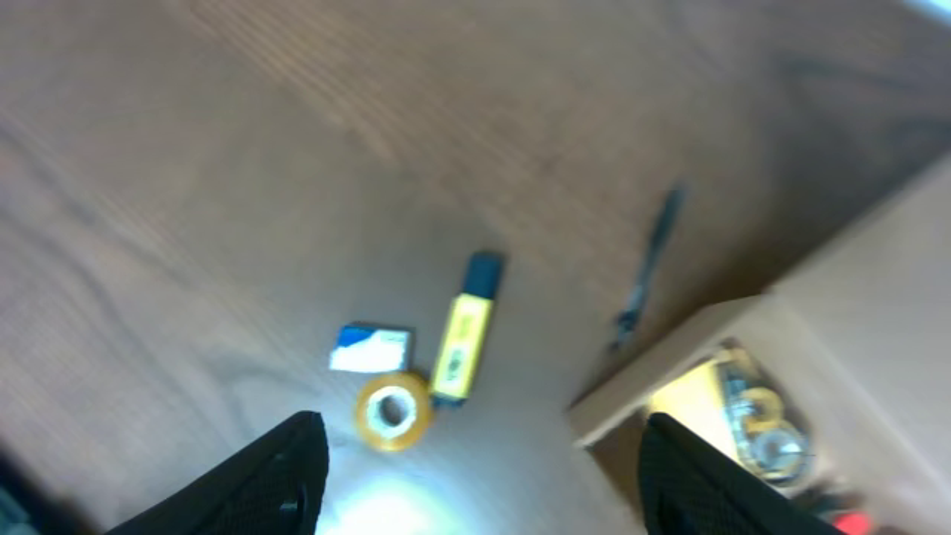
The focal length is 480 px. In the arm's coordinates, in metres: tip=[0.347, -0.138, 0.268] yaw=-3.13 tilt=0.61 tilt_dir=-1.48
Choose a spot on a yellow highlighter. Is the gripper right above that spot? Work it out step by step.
Yellow highlighter: at (470, 311)
Going straight down, the gripper lands at: (497, 368)
Offset right in the picture ≈ -0.021 m
Offset up in the picture ≈ 0.041 m
Picture right, in the arm's axes = (cos(yaw), sin(yaw)) = (cos(-3.13), sin(-3.13)) = (-1.000, -0.012)
Picture up, in the arm's axes = (-sin(yaw), cos(yaw)) = (0.012, -1.000)
Move = offset right * picture right + offset up * picture up = -0.021 * (-1.000, -0.012) + 0.041 * (0.012, -1.000) = (0.021, -0.041) m
Goal = tip + move = (0.347, -0.138) + (0.021, -0.041) = (0.368, -0.179) m
Distance to move = sqrt(0.021^2 + (-0.041)^2) = 0.046 m
Lined up (within 0.02 m)? 0.046 >= 0.02, so no
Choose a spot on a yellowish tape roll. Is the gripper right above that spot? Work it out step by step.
Yellowish tape roll: at (394, 409)
Going straight down, the gripper lands at: (497, 368)
Offset right in the picture ≈ -0.077 m
Offset up in the picture ≈ -0.031 m
Picture right, in the arm's axes = (cos(yaw), sin(yaw)) = (cos(-3.13), sin(-3.13)) = (-1.000, -0.012)
Picture up, in the arm's axes = (-sin(yaw), cos(yaw)) = (0.012, -1.000)
Move = offset right * picture right + offset up * picture up = -0.077 * (-1.000, -0.012) + (-0.031) * (0.012, -1.000) = (0.077, 0.032) m
Goal = tip + move = (0.347, -0.138) + (0.077, 0.032) = (0.424, -0.106) m
Distance to move = sqrt(0.077^2 + 0.032^2) = 0.083 m
Lined up (within 0.02 m)? 0.083 >= 0.02, so no
